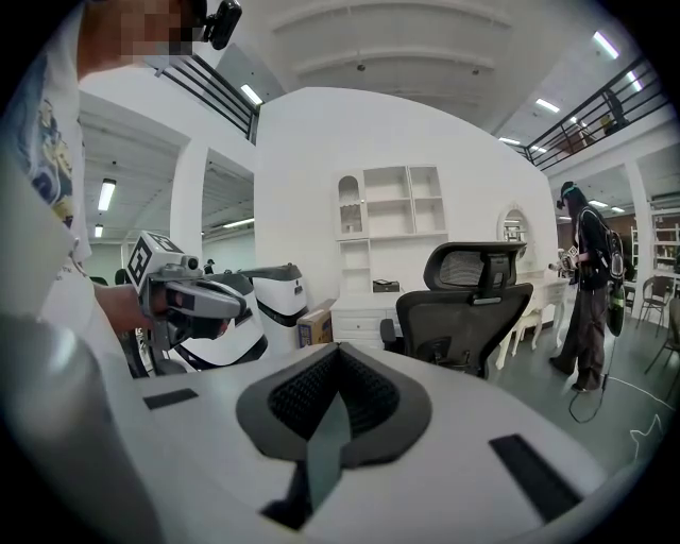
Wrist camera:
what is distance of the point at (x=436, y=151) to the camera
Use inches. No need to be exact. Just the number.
52
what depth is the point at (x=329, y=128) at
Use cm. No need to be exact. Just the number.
153
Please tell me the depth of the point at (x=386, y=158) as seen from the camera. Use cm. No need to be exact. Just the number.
143
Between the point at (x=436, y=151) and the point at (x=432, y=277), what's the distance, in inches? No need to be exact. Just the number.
66
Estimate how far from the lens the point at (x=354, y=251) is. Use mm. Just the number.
1526
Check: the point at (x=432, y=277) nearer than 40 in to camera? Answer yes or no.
yes
